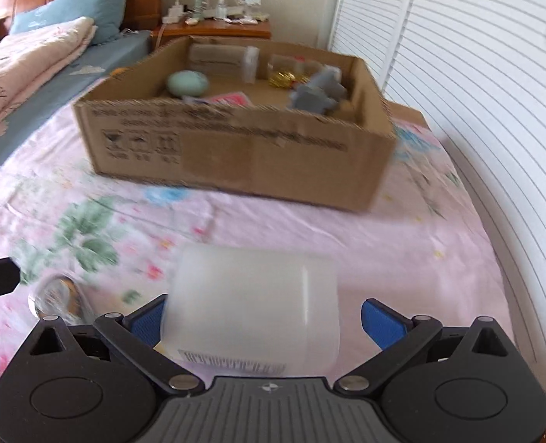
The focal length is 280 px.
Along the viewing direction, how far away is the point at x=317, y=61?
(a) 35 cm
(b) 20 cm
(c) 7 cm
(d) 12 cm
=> (a) 35 cm
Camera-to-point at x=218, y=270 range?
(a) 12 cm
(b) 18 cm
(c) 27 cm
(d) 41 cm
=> (a) 12 cm
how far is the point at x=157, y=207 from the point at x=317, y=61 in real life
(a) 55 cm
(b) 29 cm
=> (b) 29 cm
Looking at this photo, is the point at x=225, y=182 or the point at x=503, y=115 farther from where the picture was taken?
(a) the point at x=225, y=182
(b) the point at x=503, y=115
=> (b) the point at x=503, y=115
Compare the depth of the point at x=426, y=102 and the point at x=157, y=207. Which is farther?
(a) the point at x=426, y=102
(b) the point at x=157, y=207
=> (a) the point at x=426, y=102
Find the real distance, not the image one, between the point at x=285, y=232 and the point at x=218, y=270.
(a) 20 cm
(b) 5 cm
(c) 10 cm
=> (c) 10 cm
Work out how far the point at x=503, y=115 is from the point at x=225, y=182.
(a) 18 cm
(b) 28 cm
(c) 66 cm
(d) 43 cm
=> (d) 43 cm
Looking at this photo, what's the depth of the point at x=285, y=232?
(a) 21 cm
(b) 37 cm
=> (a) 21 cm
